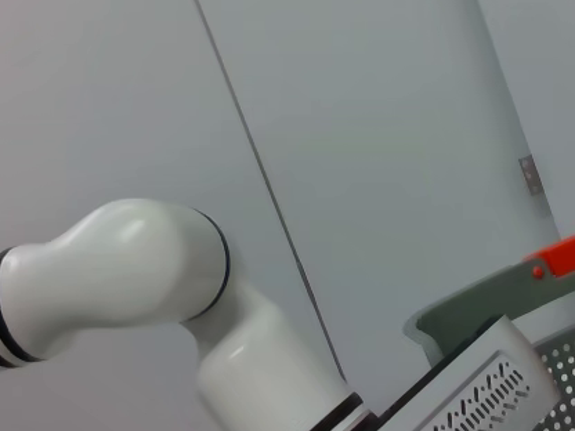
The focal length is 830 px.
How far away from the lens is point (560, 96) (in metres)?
0.73

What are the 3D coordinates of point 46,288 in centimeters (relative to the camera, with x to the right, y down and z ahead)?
(-9.9, 3.0, 35.7)

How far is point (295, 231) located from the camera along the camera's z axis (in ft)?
2.72

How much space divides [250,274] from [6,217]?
0.762ft

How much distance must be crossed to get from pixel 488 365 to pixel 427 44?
51.1 cm

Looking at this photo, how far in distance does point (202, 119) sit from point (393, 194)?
0.664 ft

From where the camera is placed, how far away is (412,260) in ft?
2.78

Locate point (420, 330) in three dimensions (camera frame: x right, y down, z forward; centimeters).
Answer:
(8.8, 7.6, 55.0)

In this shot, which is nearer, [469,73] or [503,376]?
[503,376]

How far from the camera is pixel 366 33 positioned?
80.6 centimetres

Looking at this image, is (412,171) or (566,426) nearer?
(566,426)

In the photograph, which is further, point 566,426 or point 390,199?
point 390,199

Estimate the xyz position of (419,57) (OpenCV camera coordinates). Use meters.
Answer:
(0.130, -0.156, 0.815)

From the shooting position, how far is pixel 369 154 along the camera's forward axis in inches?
32.50

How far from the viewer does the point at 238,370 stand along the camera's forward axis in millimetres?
363

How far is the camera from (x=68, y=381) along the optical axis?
2.720 feet

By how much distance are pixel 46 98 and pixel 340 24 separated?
283mm

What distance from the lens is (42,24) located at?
77.3 cm

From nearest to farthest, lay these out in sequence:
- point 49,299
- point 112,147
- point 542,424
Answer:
point 49,299
point 542,424
point 112,147

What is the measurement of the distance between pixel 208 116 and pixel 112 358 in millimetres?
251

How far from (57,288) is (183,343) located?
1.601ft

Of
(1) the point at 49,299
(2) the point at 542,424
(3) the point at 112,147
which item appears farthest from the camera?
(3) the point at 112,147

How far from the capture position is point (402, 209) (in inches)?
33.00
